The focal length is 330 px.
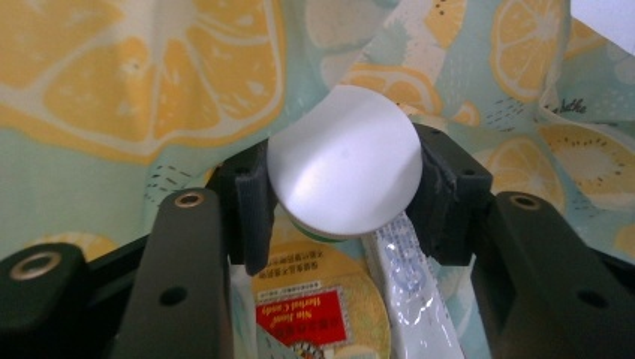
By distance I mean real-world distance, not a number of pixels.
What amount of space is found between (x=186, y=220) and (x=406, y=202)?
0.060 m

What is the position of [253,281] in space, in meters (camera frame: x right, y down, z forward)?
(-0.026, 0.041, 0.130)

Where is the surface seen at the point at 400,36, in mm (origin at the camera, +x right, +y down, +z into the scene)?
(31, -54, 122)

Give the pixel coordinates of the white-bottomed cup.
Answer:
(343,169)

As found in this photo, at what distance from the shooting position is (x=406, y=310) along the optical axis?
0.445ft

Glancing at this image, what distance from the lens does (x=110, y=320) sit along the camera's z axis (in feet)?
0.217

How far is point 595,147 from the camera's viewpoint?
0.135 metres

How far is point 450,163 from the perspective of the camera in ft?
0.285

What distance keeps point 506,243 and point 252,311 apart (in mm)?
94

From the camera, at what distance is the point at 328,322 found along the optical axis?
124mm

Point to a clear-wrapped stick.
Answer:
(408, 275)

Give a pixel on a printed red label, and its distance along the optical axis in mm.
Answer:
(318, 307), 126 mm

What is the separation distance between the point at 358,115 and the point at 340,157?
1.5 centimetres

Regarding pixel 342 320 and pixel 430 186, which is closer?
pixel 430 186

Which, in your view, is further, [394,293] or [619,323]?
[394,293]

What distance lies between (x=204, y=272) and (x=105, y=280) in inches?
1.12

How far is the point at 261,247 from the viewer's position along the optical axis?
0.281 feet

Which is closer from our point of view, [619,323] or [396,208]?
[619,323]

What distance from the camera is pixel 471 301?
0.480ft

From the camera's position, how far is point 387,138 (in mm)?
97
